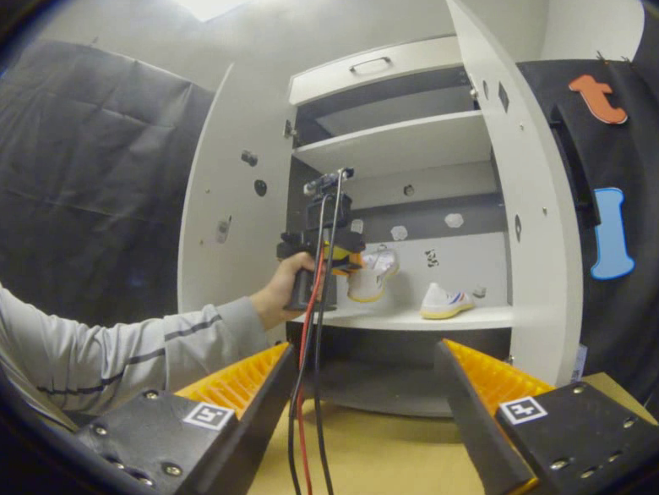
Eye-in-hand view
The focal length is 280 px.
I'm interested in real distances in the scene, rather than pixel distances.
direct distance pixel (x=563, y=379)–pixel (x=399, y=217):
0.67 m
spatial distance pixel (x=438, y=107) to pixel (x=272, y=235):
0.59 m
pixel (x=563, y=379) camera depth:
0.13 m
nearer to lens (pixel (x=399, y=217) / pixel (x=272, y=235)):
pixel (x=272, y=235)
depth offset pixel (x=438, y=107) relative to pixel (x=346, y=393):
0.09 m
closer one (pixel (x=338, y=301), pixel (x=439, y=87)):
pixel (x=439, y=87)
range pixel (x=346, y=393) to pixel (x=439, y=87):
0.86 m
